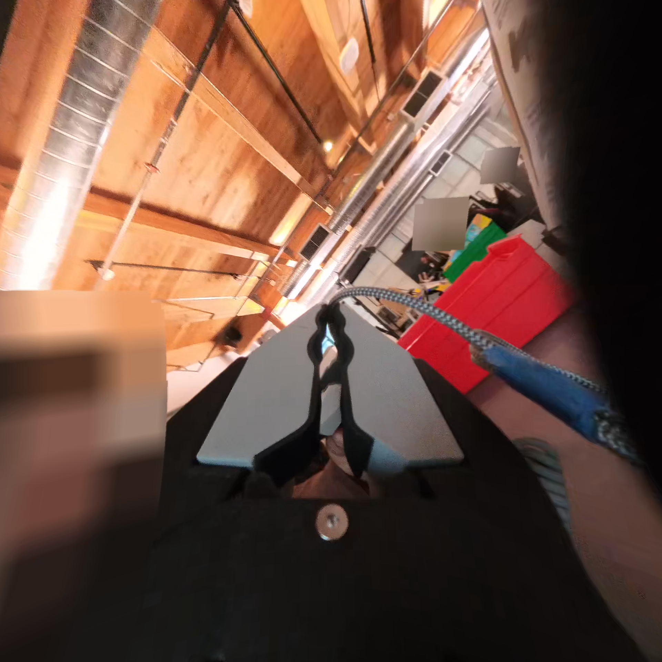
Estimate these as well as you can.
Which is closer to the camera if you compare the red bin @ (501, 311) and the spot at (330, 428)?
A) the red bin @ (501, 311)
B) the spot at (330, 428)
B
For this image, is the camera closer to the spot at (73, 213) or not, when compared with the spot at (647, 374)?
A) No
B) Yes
A
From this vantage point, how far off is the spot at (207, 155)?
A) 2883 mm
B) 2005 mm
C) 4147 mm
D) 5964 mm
A
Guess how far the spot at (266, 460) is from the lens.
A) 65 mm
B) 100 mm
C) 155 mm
A
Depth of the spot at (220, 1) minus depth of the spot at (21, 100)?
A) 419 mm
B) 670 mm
A
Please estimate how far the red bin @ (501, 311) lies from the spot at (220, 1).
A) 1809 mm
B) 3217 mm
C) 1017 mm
B
